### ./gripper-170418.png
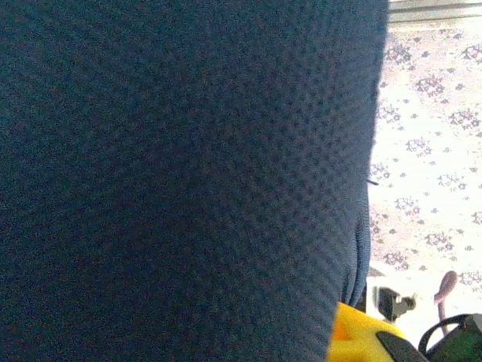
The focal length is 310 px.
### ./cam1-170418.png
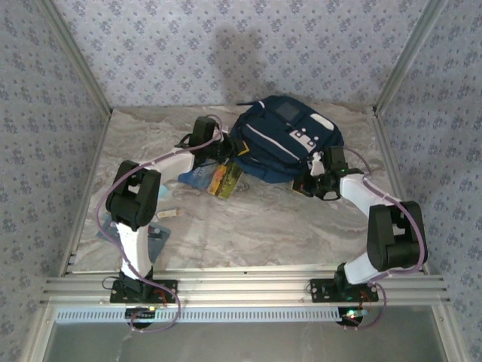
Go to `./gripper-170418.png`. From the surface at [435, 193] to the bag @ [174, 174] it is 66.0 centimeters.
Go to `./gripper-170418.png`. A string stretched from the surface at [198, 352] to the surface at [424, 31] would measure 71.6 centimeters.
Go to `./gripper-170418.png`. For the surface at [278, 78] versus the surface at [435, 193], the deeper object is the surface at [435, 193].
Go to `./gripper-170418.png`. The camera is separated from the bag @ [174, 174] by 5.0 centimeters.
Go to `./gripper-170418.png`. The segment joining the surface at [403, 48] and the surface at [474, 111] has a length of 17.5 centimeters.
